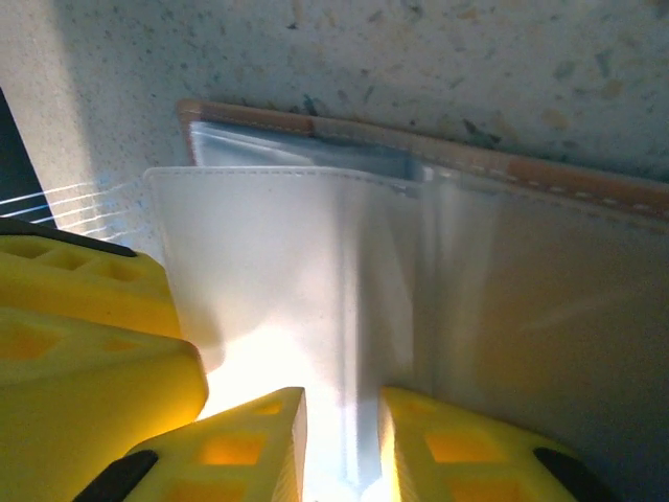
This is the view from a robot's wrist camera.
Prompt: Please identify which of the spot at pixel x=320, y=401 and the spot at pixel x=122, y=342 is nearest the camera.
Response: The spot at pixel x=122, y=342

Prompt: Guess how far the spot at pixel x=172, y=414 is from the lens. Give it in centimeters.
Response: About 7.8 cm

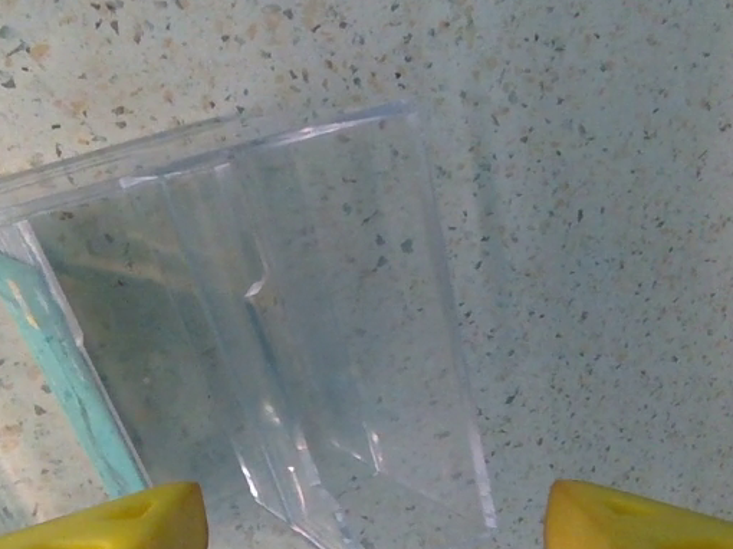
Prompt: Please identify which of the spot at pixel x=122, y=101 and the spot at pixel x=703, y=367 is nearest the camera.
Response: The spot at pixel x=122, y=101

Prompt: Guess how far the spot at pixel x=58, y=525 is from the lens. Give it in centimeters.
Response: About 7.3 cm

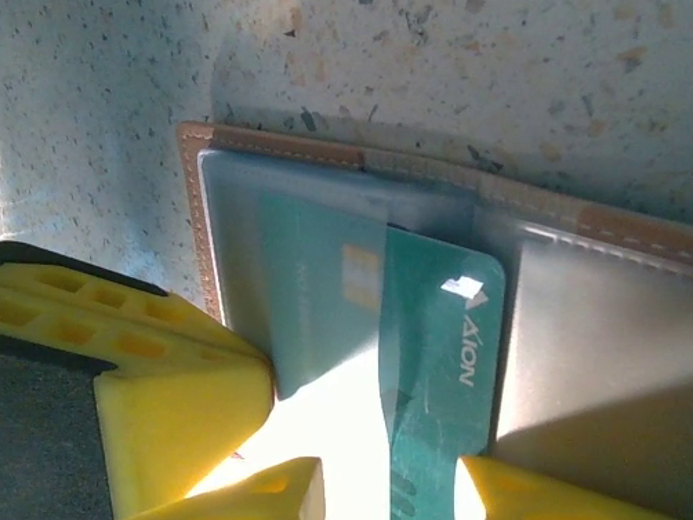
Prompt: Please identify which of the spot at pixel x=478, y=426 and the spot at pixel x=681, y=261 is nearest the camera.
Response: The spot at pixel x=681, y=261

Prompt: Guess how far the spot at pixel x=111, y=277 is from the lens. Give it in centimeters.
Response: About 13.5 cm

